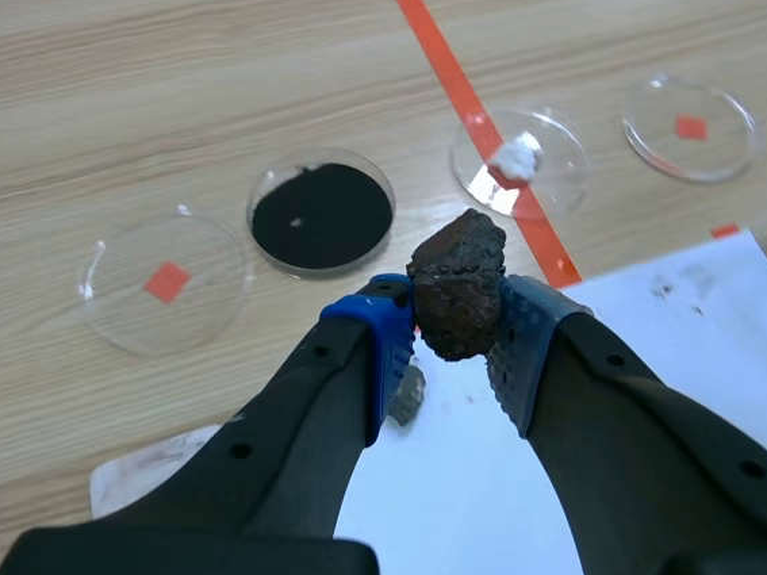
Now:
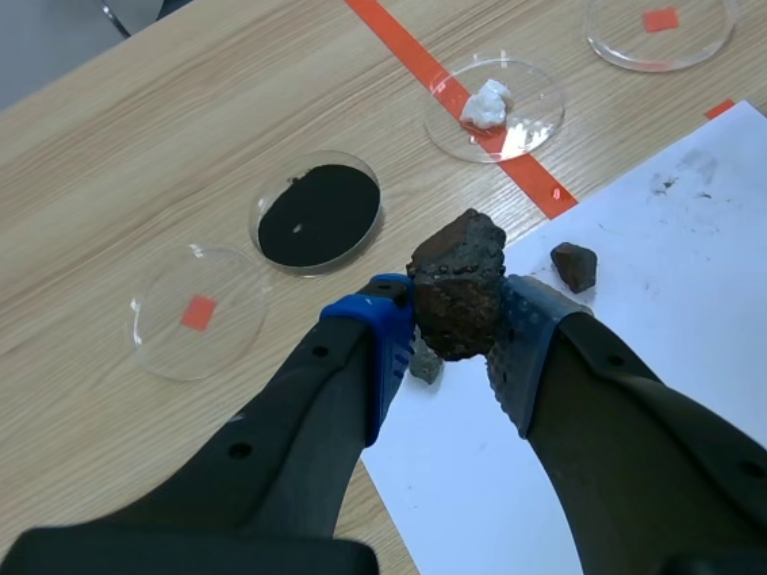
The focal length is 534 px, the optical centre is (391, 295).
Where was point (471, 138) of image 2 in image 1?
[494, 184]
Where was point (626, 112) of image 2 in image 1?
[644, 207]
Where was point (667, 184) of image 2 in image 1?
[666, 288]
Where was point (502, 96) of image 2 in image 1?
[535, 153]
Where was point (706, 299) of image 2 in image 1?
hidden
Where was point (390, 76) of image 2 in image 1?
[426, 93]
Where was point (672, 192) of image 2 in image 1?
[670, 298]
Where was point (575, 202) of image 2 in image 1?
[579, 279]
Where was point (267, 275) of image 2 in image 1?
[253, 262]
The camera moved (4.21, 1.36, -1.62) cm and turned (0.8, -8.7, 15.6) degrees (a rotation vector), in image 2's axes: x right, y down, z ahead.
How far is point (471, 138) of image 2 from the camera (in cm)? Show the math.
Match in image 1: (494, 184)
Lens distortion: small
Without the rotation = (494, 184) rotated by (-0.8, 8.7, -15.6) degrees = (545, 152)
Parallax in x = 545 − 471 = 74 px
Pixels from centre = 545 − 391 = 154 px
Depth = (focal length × move right − pixels from centre × move ahead) / parallax = (534 × 4.21 − 154 × (-1.62)) / 74 = (2248.14 − (-249.48)) / 74 = 2497.62 / 74 = 33.8 cm
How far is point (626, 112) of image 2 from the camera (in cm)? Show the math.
Match in image 1: (644, 207)
Lens distortion: small
Without the rotation = (644, 207) rotated by (-0.8, 8.7, -15.6) degrees = (714, 126)
Parallax in x = 714 − 626 = 88 px
Pixels from centre = 714 − 391 = 323 px
Depth = (focal length × move right − pixels from centre × move ahead) / parallax = (534 × 4.21 − 323 × (-1.62)) / 88 = (2248.14 − (-523.26)) / 88 = 2771.4 / 88 = 31.5 cm
